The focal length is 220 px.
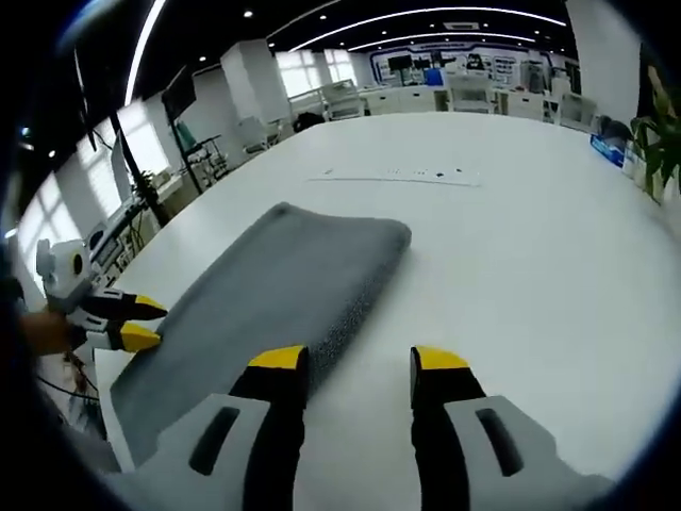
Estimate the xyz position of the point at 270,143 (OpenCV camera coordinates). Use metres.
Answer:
(-1.315, -1.713, 3.203)

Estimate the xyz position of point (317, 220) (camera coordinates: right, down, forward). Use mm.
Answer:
(-35, -29, 226)

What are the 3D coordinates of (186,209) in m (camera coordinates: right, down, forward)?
(-0.502, -0.122, 0.545)

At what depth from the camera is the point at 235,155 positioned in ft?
9.691

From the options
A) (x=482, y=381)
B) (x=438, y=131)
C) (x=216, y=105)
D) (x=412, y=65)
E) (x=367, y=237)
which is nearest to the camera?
(x=482, y=381)

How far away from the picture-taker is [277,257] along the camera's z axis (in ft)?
0.661

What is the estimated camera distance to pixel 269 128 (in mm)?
3164

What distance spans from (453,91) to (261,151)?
8.514 ft

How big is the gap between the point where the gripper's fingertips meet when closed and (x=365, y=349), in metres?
0.021

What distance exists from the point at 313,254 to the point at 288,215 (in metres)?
0.082

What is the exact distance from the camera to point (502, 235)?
185 millimetres

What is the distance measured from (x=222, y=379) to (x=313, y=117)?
265.5 centimetres

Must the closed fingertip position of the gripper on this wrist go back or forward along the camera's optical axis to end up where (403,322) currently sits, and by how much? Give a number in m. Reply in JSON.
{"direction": "forward", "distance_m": 0.025}

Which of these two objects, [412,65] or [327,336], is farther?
[412,65]

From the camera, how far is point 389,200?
0.275 meters

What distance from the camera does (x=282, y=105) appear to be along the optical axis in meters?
3.758

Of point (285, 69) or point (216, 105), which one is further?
point (285, 69)

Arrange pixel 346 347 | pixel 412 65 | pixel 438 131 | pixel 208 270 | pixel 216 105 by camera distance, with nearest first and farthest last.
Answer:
1. pixel 346 347
2. pixel 208 270
3. pixel 438 131
4. pixel 216 105
5. pixel 412 65

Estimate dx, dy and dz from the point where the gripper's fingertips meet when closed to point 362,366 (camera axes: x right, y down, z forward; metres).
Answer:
(-0.005, 0.022, 0.007)

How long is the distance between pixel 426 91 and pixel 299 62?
172.59 inches

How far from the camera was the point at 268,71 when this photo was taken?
3248mm

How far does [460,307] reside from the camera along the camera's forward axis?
148 mm

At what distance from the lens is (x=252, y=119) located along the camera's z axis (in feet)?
9.118

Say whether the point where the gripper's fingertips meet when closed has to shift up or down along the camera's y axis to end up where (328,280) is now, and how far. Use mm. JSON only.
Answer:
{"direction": "up", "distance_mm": 33}

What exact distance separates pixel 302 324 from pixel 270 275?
64mm

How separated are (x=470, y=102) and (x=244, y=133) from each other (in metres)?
3.126
